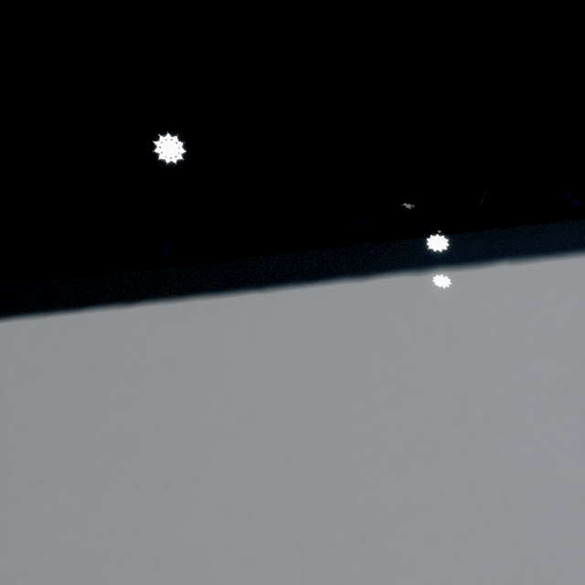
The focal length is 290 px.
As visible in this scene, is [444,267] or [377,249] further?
[377,249]

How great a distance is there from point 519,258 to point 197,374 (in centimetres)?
349

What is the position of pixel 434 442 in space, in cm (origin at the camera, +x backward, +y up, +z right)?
(-210, -108, 102)

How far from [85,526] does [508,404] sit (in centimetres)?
314

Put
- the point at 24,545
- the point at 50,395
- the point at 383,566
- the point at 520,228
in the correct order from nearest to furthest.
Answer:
the point at 383,566 < the point at 24,545 < the point at 50,395 < the point at 520,228

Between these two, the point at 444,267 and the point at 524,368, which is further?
the point at 444,267

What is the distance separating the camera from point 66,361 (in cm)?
284

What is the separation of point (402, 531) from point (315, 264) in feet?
7.90

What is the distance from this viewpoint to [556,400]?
2.20 metres

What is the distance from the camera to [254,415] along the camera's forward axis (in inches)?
92.5

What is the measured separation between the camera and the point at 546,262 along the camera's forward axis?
10.0 feet

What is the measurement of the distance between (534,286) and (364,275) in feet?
5.33

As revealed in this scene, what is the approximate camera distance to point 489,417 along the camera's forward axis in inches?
85.2

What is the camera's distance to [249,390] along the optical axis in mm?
2477

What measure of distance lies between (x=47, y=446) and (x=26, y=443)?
0.21 metres

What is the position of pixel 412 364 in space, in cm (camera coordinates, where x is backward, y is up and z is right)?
(-249, -61, 102)

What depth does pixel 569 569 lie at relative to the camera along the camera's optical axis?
1639 millimetres

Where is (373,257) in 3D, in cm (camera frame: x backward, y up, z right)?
(-334, 40, 92)

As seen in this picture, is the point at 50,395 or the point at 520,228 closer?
the point at 50,395

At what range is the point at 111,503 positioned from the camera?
206 cm

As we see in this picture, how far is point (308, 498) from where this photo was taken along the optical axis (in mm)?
1959

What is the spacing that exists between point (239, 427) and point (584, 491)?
2.31 m

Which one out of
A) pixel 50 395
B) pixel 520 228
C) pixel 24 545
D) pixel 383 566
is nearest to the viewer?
pixel 383 566
